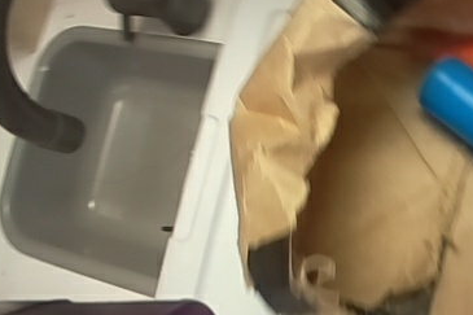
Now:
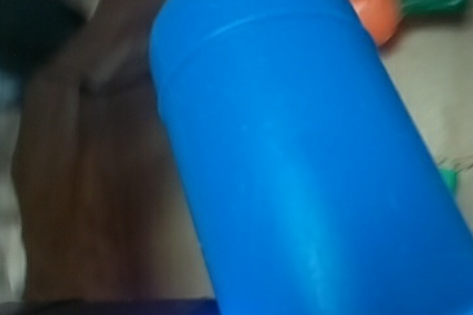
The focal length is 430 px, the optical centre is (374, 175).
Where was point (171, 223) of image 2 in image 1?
[362, 159]
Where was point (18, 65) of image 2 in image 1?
[380, 9]
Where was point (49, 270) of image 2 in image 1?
hidden
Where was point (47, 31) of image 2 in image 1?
out of view
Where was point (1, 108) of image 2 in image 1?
[362, 31]
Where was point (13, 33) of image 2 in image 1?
out of view
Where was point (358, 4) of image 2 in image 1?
out of view
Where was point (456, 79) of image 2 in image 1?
out of view
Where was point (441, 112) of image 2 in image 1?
out of view
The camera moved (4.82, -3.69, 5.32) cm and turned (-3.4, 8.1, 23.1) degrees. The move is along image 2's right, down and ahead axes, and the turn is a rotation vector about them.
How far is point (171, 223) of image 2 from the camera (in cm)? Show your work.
In image 1: (362, 159)
Lens distortion: small
Corrected for the turn = (362, 159) rotated by (3.4, -8.1, -23.1) degrees = (291, 152)
Disparity in x = 291 - 171 = 120 px
Pixels from centre = 291 - 374 = -83 px
Depth = (focal length * move right - pixels from centre * move ahead) / disparity = (430 * 4.82 - (-83) * 5.32) / 120 = (2072.6 - (-441.56)) / 120 = 2514.16 / 120 = 21.0 cm
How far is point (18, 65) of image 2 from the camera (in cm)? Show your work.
In image 1: (380, 9)
Lens distortion: too large to triangulate
Depth by eye: about 10.9 cm
